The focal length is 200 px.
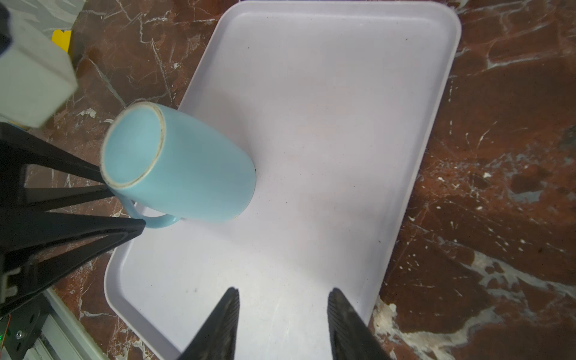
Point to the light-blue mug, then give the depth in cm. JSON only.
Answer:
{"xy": [187, 174], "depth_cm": 14.0}

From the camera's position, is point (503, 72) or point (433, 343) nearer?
point (433, 343)

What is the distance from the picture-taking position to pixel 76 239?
119mm

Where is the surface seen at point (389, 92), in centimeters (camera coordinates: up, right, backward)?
(7.8, 10.1, -18.8)

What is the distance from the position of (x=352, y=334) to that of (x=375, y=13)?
0.262 m

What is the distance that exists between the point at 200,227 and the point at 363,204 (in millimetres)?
170

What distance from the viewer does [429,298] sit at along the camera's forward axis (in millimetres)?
150

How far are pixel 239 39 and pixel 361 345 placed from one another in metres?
0.314

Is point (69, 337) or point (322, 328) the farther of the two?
point (69, 337)

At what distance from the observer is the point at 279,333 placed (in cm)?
17.4

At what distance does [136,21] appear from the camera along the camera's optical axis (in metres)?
0.367

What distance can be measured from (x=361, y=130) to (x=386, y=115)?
0.079 feet

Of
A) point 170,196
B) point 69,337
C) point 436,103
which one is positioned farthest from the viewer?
point 69,337

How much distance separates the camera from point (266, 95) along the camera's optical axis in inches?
9.22

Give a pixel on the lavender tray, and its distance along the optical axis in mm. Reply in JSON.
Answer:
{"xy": [343, 94], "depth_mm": 203}

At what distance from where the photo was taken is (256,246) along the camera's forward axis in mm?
198

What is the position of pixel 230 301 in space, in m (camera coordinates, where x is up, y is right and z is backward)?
(-0.046, -0.020, -0.082)

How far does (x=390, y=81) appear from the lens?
19.0cm

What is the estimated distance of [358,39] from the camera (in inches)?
8.31
